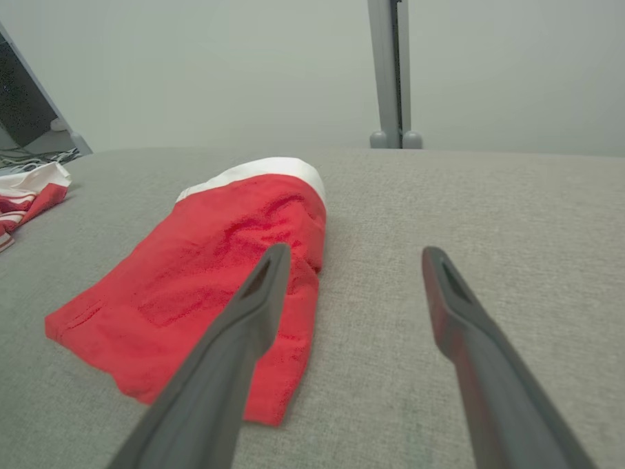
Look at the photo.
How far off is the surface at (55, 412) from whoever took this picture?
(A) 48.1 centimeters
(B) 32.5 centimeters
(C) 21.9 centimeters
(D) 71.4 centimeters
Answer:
C
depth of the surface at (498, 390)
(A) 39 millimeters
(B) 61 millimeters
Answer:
B
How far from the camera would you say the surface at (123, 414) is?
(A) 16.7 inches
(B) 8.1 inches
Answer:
B
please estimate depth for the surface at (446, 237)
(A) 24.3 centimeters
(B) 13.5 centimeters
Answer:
A
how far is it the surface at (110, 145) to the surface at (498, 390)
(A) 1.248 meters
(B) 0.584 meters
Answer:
A
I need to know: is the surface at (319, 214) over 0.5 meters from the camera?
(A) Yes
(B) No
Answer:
B
